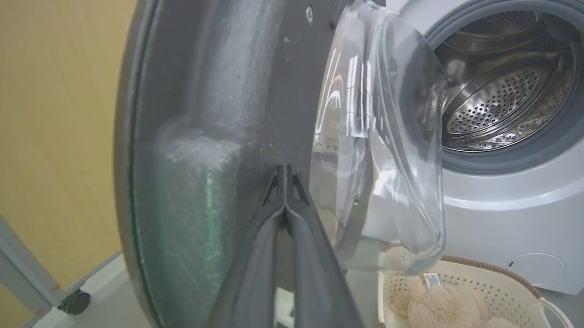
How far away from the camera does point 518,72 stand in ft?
1.985

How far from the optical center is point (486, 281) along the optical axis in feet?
1.488

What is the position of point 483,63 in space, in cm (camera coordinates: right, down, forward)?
(60.1, -29.6, 65.5)

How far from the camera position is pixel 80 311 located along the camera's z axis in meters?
0.579

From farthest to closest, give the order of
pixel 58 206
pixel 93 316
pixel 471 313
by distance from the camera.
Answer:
pixel 93 316 > pixel 58 206 > pixel 471 313

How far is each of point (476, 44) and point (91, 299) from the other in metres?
1.363

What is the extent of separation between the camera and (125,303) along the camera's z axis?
1.954ft

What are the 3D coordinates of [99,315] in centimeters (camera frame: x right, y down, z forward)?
(-51.7, 42.7, 57.2)

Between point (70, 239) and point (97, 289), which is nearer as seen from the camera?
point (70, 239)

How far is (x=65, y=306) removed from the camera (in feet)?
1.818

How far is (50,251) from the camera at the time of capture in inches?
18.78

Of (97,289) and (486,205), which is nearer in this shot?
(486,205)

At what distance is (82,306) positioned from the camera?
1.928ft

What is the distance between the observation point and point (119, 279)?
2.200ft

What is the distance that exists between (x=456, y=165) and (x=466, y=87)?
15.23 inches

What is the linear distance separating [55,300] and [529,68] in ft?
4.602

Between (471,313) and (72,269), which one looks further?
(72,269)

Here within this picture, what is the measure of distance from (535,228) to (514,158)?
0.552 feet

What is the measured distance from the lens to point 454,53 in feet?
2.195

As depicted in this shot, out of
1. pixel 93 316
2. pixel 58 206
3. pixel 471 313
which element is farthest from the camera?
pixel 93 316

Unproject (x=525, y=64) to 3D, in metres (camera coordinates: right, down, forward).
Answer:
(0.674, -0.272, 0.590)

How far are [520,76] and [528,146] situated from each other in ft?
1.080

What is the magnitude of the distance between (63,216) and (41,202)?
6.2 cm
